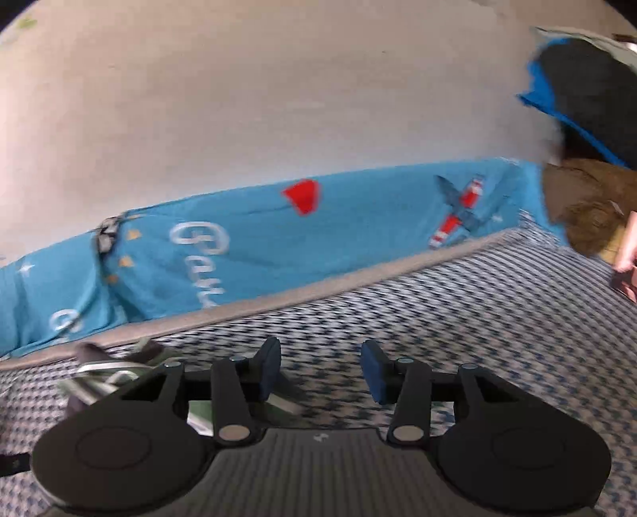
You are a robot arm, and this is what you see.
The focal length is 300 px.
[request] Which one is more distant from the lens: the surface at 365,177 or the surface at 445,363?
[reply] It's the surface at 365,177.
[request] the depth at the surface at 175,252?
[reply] Depth: 41cm.
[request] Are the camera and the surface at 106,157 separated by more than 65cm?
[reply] nope
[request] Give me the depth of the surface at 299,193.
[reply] It's roughly 46cm from the lens.
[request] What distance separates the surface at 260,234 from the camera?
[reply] The surface at 260,234 sits about 45cm away.
